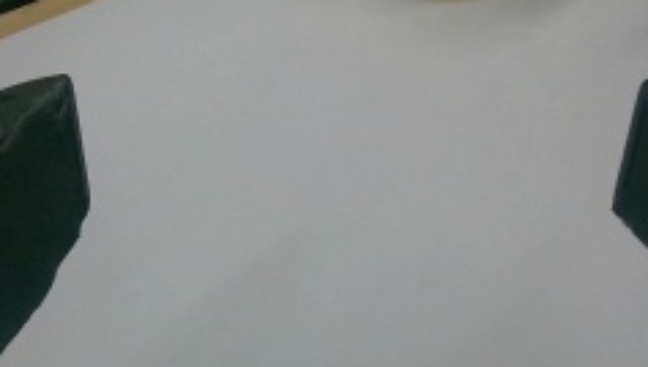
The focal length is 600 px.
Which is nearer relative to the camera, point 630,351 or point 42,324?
point 630,351

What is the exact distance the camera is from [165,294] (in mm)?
211

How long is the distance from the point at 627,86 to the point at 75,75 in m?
0.294

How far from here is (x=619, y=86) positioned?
0.283m

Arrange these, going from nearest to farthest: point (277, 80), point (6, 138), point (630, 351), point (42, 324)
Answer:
point (6, 138) → point (630, 351) → point (42, 324) → point (277, 80)

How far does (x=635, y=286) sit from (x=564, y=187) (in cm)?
4.8

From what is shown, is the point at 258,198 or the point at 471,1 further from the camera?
the point at 471,1

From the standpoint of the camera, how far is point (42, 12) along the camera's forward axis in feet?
1.524

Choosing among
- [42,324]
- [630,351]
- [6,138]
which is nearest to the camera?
[6,138]

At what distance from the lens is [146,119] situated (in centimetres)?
29.5

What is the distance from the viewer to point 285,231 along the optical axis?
9.04 inches

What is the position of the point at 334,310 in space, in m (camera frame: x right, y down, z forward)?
(0.003, 0.041, 0.200)

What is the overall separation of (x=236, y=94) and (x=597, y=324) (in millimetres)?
196

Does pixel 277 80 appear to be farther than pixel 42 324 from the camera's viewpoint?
Yes

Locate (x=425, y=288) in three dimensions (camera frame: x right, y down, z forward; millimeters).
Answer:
(34, 35, 205)

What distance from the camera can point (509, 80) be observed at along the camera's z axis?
29.4cm

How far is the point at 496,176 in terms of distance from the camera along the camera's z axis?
24.3 cm

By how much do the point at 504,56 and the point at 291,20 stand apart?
133 mm

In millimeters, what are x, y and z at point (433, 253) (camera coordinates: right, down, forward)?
(39, 24, 216)

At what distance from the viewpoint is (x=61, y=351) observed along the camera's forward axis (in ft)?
0.642

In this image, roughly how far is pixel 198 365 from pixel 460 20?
25.1cm

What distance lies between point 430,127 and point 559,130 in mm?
55

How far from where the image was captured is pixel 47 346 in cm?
19.8
